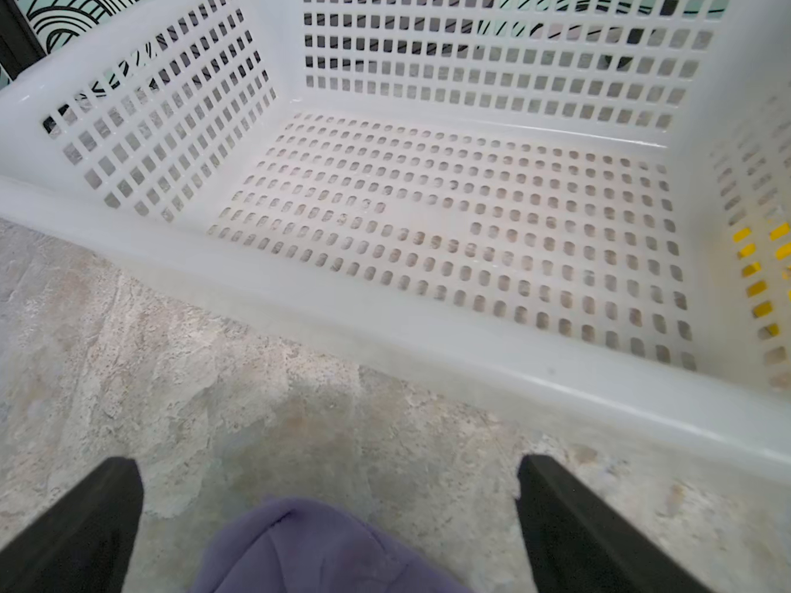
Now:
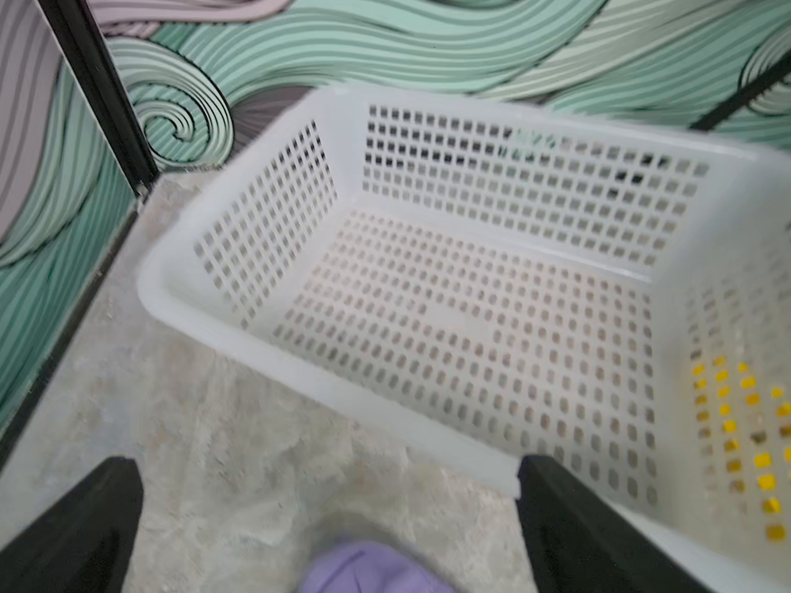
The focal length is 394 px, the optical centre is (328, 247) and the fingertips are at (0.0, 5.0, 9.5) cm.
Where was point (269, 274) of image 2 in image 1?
[180, 181]
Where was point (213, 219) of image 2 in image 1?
[74, 88]
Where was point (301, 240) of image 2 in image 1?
[227, 144]
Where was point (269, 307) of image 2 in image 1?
[183, 222]
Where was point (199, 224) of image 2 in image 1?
[49, 90]
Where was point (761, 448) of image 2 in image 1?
out of view
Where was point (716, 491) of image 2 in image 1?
out of view
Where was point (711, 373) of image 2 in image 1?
[761, 232]
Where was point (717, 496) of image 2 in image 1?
out of view
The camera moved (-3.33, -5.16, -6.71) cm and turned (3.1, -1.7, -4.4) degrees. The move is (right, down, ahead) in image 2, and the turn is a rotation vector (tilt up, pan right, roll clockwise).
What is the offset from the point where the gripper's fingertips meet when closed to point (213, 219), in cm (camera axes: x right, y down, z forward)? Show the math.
Same point in image 1: (74, 88)
Lens distortion: small
Corrected for the turn = (74, 88) rotated by (-3.1, 1.7, 4.4) degrees = (107, 97)
Disparity in y = 97 - 219 = -122 px
Pixels from centre = 97 - 247 = -150 px
Depth = (focal length * move down - pixels from centre * move ahead) / disparity = (394 * (-5.16) - (-150) * (-6.71)) / (-122) = (-2033.04 - 1006.5) / (-122) = -3039.54 / (-122) = 24.9 cm
Right of the camera = (x - centre x) * depth / focal length = (213 - 328) * 24.9 / 394 = -7.3 cm
Down from the camera = (y - centre y) * depth / focal length = (219 - 247) * 24.9 / 394 = -1.8 cm
Offset = (right, down, depth) - fingertips = (-7.3, -1.8, 24.9) - (0.0, 5.0, 9.5) = (-7.3, -6.8, 15.4) cm
Would the fingertips close on that exact spot? no
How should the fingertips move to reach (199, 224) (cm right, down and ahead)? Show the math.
Same point in image 1: (49, 90)
Lens distortion: small
Corrected for the turn = (49, 90) rotated by (-3.1, 1.7, 4.4) degrees = (83, 97)
Disparity in y = 97 - 224 = -127 px
Pixels from centre = 97 - 247 = -150 px
Depth = (focal length * move down - pixels from centre * move ahead) / disparity = (394 * (-5.16) - (-150) * (-6.71)) / (-127) = (-2033.04 - 1006.5) / (-127) = -3039.54 / (-127) = 23.9 cm
Right of the camera = (x - centre x) * depth / focal length = (199 - 328) * 23.9 / 394 = -7.8 cm
Down from the camera = (y - centre y) * depth / focal length = (224 - 247) * 23.9 / 394 = -1.4 cm
Offset = (right, down, depth) - fingertips = (-7.8, -1.4, 23.9) - (0.0, 5.0, 9.5) = (-7.8, -6.4, 14.4) cm
Would the fingertips close on that exact spot? no
